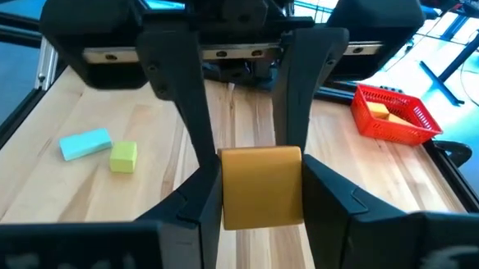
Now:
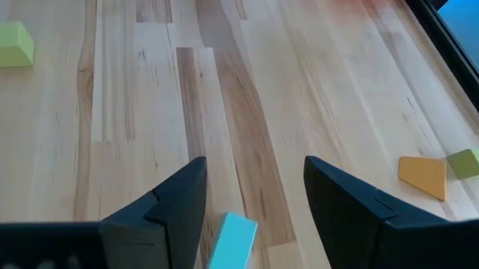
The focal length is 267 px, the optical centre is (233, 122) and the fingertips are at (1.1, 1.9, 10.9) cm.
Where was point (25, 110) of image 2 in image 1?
[121, 207]
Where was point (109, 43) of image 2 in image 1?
[188, 163]
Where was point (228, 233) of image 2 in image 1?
out of view
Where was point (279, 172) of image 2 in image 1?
out of view
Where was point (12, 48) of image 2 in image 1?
[127, 161]
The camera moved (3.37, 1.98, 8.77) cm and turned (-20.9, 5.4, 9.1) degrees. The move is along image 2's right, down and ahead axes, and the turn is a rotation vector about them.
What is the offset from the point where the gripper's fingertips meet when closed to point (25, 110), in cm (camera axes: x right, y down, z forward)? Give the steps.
In image 1: (121, 207)
Lens distortion: small
Without the rotation = (121, 207) rotated by (20.9, -5.4, -9.1) degrees = (105, 127)
Parallax in x = 105 - 25 = 80 px
Pixels from centre = 105 - 233 = -128 px
Depth = (focal length · move right - pixels from centre · move ahead) / parallax = (267 · 3.37 - (-128) · 8.77) / 80 = (899.79 - (-1122.56)) / 80 = 2022.35 / 80 = 25.3 cm
Right of the camera ≈ -20.1 cm
Down from the camera ≈ -1.2 cm
Offset = (right, down, depth) - fingertips = (-20.1, -1.2, 25.3) - (1.1, 1.9, 10.9) = (-21.2, -3.1, 14.4) cm
If I closed now, would that point be between the fingertips? no
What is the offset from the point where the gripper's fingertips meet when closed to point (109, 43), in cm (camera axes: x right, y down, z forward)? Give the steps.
In image 1: (188, 163)
Lens distortion: small
Without the rotation = (188, 163) rotated by (20.9, -5.4, -9.1) degrees = (160, 74)
Parallax in x = 160 - 109 = 51 px
Pixels from centre = 160 - 233 = -73 px
Depth = (focal length · move right - pixels from centre · move ahead) / parallax = (267 · 3.37 - (-73) · 8.77) / 51 = (899.79 - (-640.21)) / 51 = 1540 / 51 = 30.2 cm
Right of the camera ≈ -14.2 cm
Down from the camera ≈ -9.1 cm
Offset = (right, down, depth) - fingertips = (-14.2, -9.1, 30.2) - (1.1, 1.9, 10.9) = (-15.3, -11.0, 19.3) cm
If I closed now, would that point be between the fingertips? no
